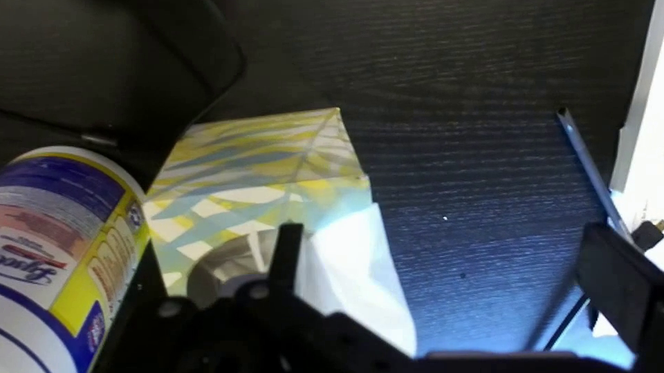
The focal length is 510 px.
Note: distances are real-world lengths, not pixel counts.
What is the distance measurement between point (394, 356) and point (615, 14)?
1.232 feet

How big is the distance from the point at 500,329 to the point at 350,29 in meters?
0.31

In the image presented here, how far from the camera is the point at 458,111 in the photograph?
0.38m

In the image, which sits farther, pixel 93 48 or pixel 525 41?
pixel 525 41

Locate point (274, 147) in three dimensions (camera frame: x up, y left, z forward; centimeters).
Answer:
(2.3, 3.3, 29.7)

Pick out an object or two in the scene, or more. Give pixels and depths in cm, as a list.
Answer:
- white canister (42, 240): 25.4 cm

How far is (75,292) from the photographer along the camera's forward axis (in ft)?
0.82

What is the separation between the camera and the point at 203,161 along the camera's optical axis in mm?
287

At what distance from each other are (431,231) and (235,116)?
184 millimetres

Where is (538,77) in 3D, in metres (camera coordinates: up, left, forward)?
(0.083, -0.156, 0.379)

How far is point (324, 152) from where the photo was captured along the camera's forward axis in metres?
0.28

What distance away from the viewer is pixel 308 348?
0.295 ft

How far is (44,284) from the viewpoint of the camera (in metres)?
0.23

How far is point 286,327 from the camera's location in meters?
0.10

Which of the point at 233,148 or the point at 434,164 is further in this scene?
the point at 434,164

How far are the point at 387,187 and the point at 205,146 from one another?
151mm

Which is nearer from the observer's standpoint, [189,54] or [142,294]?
[189,54]

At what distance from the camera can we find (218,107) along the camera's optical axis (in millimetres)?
362
